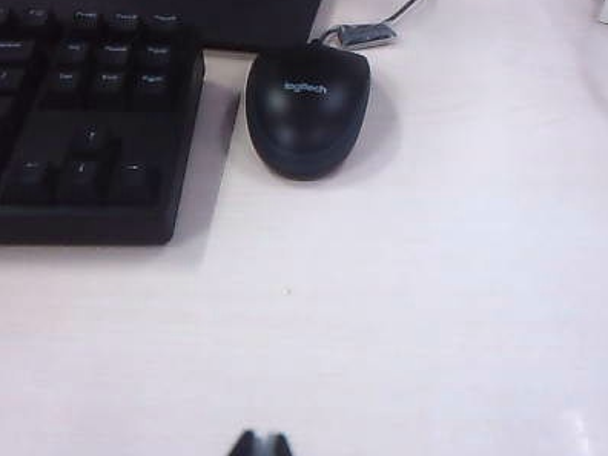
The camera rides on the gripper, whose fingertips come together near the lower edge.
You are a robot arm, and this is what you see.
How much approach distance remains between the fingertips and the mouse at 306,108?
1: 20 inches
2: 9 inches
2
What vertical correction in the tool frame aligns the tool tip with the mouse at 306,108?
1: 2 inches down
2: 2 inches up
1
